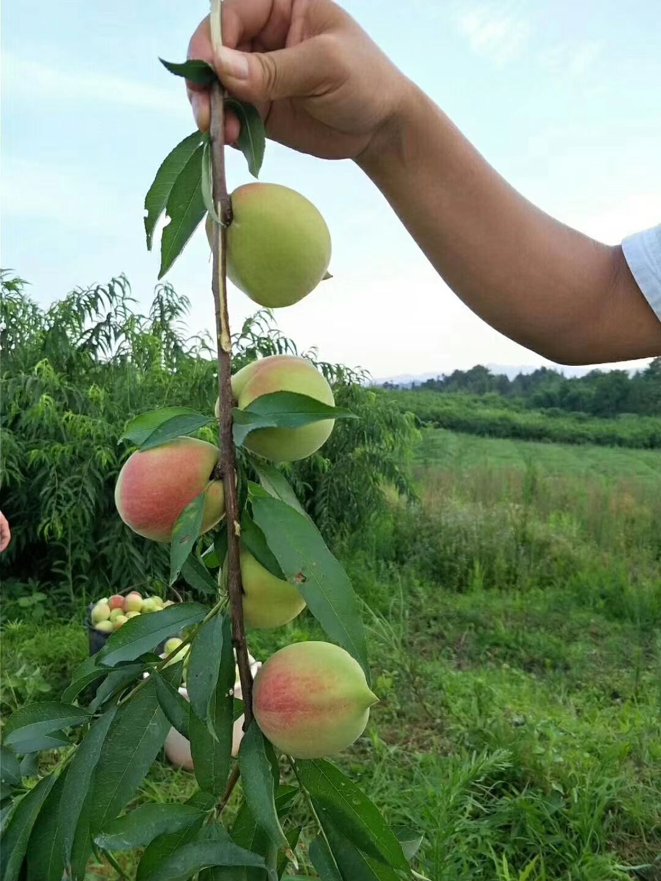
Q1. Can you measure the green peach located at <275, 244> to the green leaf located at <222, 725>?
A1. Roughly 261 mm.

Q2. Can you estimate how wide the green peach located at <275, 244> actually is?
A2. Roughly 69 mm.

Q3. is the green leaf located at <222, 725> over 50 mm wide
Return a boolean.
A3. False

Q4. Give the depth of the green leaf located at <222, 725> relative to the camera.
A4. Roughly 590 mm.

